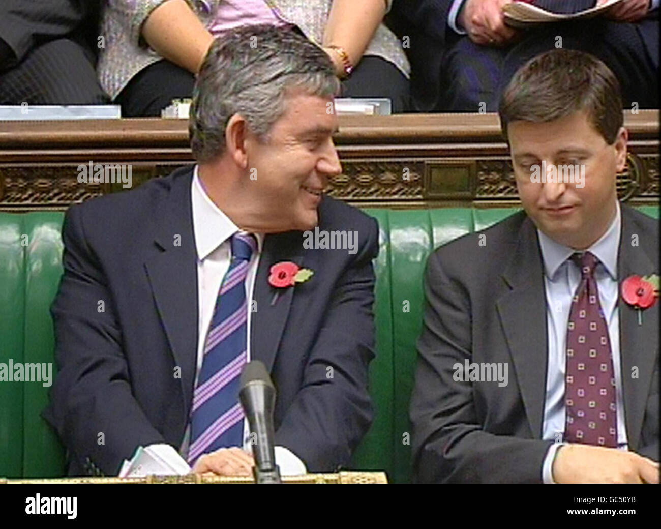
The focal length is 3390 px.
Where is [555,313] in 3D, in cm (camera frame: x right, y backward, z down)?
(34, -518, 7)

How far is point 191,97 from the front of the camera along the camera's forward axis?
6.39 m

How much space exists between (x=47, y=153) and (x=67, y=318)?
0.54 meters

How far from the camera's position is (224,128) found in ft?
17.3

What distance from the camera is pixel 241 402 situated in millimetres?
3664

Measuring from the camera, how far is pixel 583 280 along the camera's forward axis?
5164 mm

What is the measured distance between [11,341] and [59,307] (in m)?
0.26

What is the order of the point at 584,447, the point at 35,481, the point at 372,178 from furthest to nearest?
the point at 372,178 → the point at 584,447 → the point at 35,481

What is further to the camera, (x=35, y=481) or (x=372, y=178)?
(x=372, y=178)

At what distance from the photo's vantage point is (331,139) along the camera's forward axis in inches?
220

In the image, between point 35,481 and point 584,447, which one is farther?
point 584,447

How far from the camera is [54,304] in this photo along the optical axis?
5.44 meters

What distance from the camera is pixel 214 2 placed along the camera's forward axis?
657 cm

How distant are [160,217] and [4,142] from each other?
0.50 m

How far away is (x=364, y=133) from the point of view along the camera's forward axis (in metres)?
5.80

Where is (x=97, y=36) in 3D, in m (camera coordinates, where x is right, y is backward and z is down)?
(-0.47, -6.77, -0.45)

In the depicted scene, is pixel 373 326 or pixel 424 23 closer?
pixel 373 326

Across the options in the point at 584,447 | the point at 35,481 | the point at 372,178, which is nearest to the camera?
the point at 35,481

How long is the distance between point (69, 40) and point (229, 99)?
140 cm

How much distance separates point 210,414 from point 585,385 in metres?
0.57

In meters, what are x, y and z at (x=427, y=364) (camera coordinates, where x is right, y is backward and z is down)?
(0.15, -5.22, 0.15)

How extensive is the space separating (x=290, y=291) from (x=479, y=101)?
1297 millimetres

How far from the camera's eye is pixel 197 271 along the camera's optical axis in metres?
5.25
